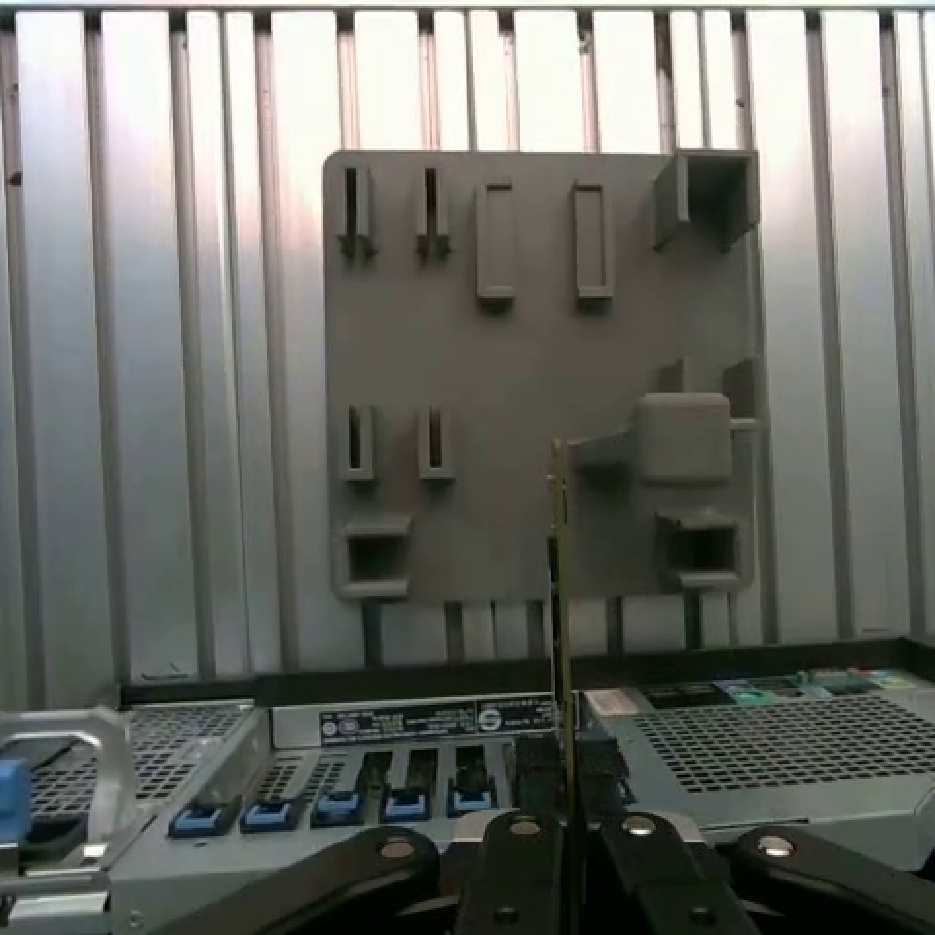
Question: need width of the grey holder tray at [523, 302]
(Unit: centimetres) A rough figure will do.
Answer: 20 cm

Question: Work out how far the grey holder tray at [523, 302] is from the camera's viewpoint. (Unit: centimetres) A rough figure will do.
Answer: 37 cm

